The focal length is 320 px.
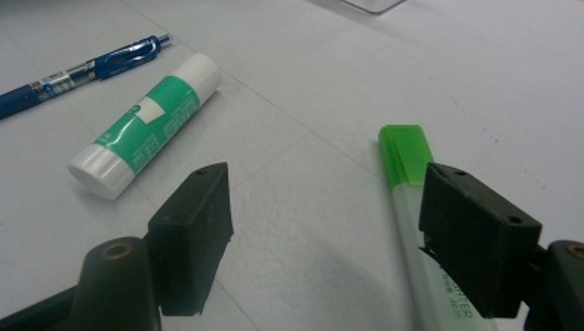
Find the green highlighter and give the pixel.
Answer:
(420, 235)

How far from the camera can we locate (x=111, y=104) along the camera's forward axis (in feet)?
0.68

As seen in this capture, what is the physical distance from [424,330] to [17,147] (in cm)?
22.8

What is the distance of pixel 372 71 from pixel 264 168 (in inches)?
4.41

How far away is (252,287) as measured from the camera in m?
0.14

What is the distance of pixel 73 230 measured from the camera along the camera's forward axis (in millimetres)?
152

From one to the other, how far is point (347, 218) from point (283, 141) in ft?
0.19

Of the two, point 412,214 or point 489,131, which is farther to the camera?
point 489,131

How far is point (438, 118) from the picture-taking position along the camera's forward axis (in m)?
0.20

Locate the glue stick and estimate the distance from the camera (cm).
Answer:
(143, 126), 16.1 cm

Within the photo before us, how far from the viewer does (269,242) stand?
0.15 meters

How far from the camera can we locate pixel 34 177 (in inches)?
6.76

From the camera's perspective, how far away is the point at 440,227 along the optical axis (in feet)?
0.29

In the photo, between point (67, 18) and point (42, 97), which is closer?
point (42, 97)

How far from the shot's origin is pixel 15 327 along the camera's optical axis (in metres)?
0.06

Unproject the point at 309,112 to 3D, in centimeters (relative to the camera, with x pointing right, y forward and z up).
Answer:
(1.1, 20.1, 3.3)

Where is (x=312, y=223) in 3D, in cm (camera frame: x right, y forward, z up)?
(1.0, 15.3, -2.8)

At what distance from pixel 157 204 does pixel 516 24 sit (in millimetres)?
311

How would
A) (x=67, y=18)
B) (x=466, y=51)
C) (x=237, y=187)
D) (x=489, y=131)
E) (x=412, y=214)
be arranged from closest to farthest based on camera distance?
(x=412, y=214) → (x=237, y=187) → (x=489, y=131) → (x=466, y=51) → (x=67, y=18)
